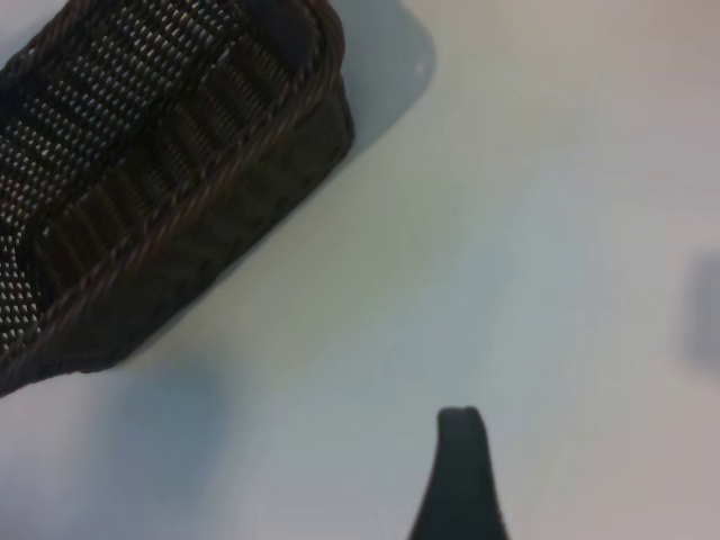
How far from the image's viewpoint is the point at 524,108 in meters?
0.387

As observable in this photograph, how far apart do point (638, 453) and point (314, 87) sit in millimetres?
250

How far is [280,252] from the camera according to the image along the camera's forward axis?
42.0 centimetres

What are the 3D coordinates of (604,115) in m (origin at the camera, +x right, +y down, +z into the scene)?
(0.150, -0.089, 0.362)

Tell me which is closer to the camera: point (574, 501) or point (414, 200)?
point (574, 501)

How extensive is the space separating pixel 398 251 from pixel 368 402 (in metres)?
0.100

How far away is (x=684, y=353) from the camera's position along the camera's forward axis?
11.49 inches

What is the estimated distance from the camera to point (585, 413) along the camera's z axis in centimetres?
29.8

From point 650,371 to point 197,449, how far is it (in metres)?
0.276

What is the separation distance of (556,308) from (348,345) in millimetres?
129

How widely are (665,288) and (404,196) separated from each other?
16.9 cm

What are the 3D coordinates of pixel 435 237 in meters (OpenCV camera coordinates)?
(0.047, -0.013, 0.375)

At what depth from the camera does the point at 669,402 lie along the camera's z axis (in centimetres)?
28.6

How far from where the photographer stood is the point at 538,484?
0.293 m

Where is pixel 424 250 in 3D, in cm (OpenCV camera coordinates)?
(4.0, -0.5, 37.4)

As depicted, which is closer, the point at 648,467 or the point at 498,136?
the point at 648,467

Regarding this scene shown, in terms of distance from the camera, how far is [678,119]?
342 mm

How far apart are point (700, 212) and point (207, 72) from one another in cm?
37.3

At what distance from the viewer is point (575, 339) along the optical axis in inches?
12.41

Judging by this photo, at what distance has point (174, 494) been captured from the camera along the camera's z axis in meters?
0.372
